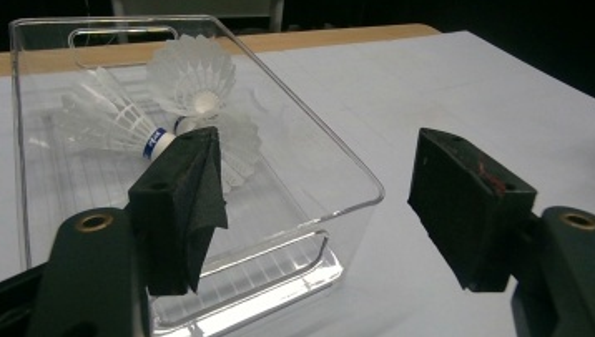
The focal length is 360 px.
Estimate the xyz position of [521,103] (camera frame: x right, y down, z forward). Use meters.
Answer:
(0.309, -0.090, 0.496)

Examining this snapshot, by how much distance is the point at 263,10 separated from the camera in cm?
179.7

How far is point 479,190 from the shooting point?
0.08m

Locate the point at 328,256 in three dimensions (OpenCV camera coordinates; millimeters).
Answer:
(17, 48, 197)

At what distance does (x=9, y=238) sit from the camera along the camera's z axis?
0.22m

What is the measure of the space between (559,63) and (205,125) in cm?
74.3

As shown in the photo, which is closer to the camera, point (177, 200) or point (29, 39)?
point (177, 200)

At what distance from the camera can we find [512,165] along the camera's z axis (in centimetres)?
37.5

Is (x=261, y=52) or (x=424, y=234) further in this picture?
(x=261, y=52)

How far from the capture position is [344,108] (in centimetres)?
40.4

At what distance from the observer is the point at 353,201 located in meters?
0.21

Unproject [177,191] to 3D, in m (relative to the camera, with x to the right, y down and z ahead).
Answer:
(-0.025, 0.005, 0.076)

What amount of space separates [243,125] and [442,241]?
202 mm

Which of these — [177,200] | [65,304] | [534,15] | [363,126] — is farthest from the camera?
[534,15]

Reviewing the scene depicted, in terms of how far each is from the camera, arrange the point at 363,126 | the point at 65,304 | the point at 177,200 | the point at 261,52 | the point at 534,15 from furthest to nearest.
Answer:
the point at 534,15 → the point at 261,52 → the point at 363,126 → the point at 177,200 → the point at 65,304

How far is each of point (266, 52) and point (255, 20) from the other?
1.50 metres

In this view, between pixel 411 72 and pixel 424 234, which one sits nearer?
pixel 424 234

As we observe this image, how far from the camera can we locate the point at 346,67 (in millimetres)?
490

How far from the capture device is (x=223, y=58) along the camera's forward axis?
275mm

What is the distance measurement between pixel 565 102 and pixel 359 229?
50.5 centimetres

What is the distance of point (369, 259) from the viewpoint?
0.816 ft

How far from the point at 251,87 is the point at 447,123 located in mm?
246

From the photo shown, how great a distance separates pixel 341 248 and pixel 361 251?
6.0 cm
